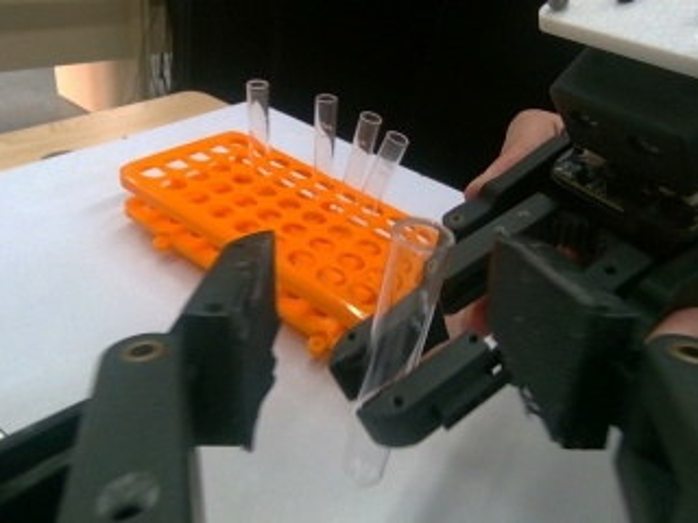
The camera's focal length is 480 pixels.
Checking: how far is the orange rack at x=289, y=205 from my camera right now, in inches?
about 13.5 inches

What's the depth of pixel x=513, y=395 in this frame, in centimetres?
about 30.4 centimetres

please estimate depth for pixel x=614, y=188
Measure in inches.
about 5.9 inches

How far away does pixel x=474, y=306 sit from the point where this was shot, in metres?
about 0.174 metres

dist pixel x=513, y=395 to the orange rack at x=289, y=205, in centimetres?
about 19.9 centimetres

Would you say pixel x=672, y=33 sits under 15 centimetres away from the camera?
yes

